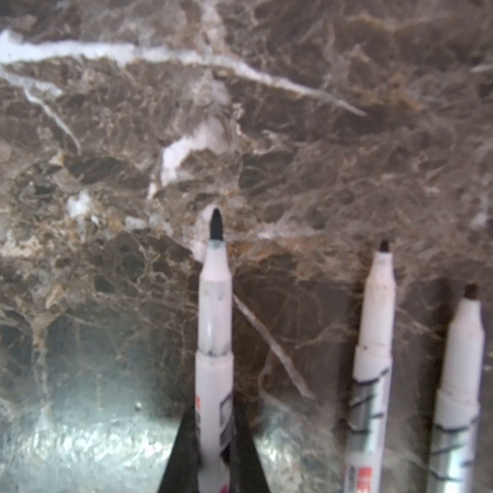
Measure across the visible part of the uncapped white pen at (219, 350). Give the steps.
Real size ≈ 1.0 cm
Endpoints: (196, 350), (232, 350)
Size in the image = 232 - 196 = 36 px
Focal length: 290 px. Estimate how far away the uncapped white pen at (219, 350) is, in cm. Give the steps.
Depth = focal length * real size / size in the image = 290 * 1.0 / 36 = 8.1 cm
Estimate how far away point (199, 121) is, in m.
0.093
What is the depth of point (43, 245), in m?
0.099
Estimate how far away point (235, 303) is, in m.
0.096
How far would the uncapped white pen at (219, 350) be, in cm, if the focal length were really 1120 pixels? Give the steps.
Depth = focal length * real size / size in the image = 1120 * 1.0 / 36 = 31.1 cm
